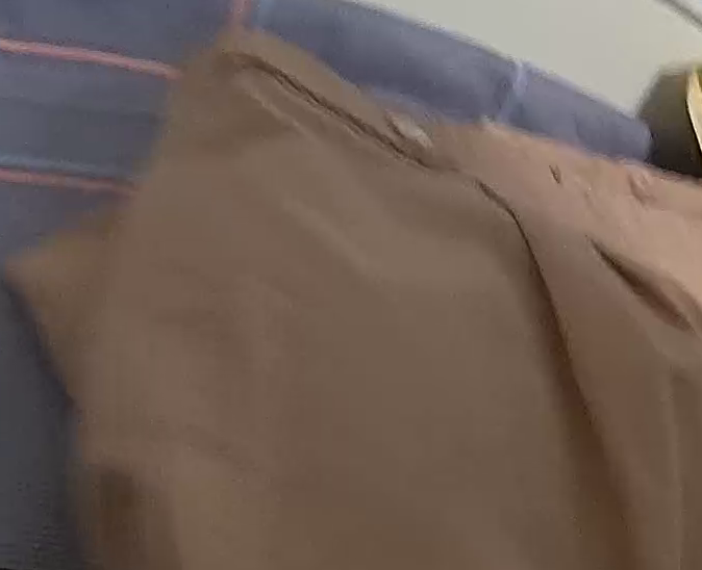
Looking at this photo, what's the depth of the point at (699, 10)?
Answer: around 36.7 centimetres
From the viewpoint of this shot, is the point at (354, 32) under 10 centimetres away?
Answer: no
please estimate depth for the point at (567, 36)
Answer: around 37.9 centimetres
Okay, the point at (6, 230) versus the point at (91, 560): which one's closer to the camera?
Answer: the point at (91, 560)
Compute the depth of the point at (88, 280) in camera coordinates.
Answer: around 16.2 centimetres
